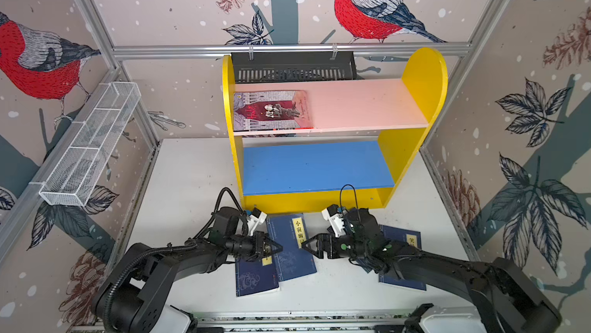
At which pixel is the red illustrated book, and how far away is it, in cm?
(254, 110), 71.9 cm
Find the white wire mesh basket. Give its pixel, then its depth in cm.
(104, 120), 85.7 cm
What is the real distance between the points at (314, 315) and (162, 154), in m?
0.858
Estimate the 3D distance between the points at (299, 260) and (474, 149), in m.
0.686
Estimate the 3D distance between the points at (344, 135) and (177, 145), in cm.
74.0
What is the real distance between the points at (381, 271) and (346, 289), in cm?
23.2
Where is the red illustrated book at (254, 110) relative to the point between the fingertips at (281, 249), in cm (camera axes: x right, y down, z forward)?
-7.1, -38.9, -11.8
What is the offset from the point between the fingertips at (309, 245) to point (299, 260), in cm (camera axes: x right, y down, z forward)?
-3.0, 4.5, 0.1
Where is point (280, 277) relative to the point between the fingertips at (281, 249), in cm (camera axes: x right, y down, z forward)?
-0.3, 6.4, -4.3
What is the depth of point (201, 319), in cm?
80.8
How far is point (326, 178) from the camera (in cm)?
91.3
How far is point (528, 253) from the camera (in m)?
0.746
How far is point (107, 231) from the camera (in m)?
0.948
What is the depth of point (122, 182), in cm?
112.6
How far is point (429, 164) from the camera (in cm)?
120.1
